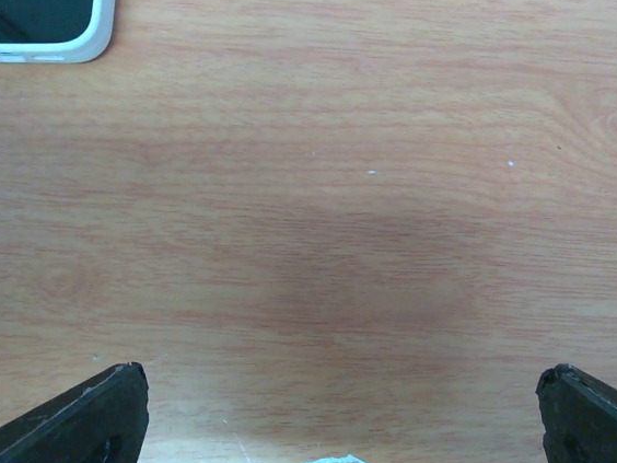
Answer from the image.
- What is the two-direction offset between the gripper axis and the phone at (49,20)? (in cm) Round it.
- left: 12 cm, up: 8 cm
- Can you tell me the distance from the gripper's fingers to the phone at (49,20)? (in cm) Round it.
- approx 18 cm
